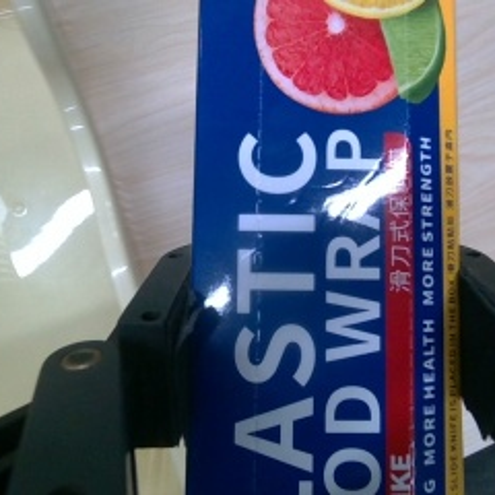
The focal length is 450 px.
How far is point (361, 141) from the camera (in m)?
0.088
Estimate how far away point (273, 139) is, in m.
0.087
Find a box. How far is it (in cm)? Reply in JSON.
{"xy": [326, 232], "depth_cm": 8.5}
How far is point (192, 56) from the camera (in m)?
0.353
